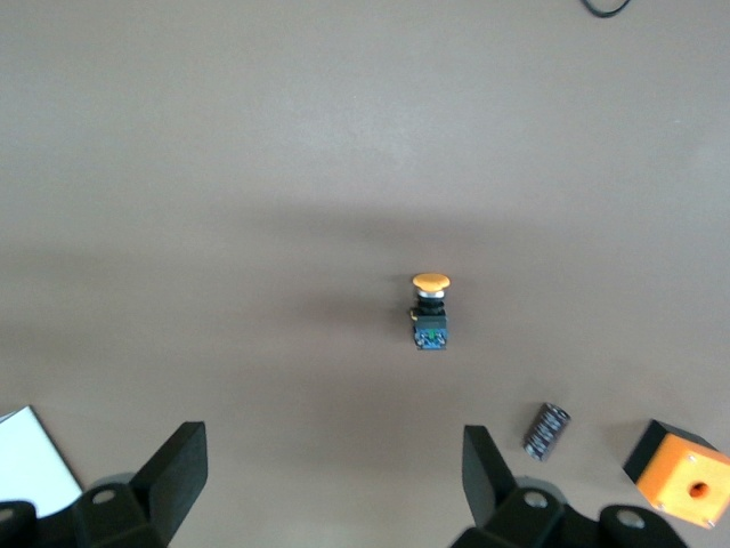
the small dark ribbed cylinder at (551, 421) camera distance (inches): 19.9
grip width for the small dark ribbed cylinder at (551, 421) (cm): 3.2
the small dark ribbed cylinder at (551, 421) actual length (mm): 67
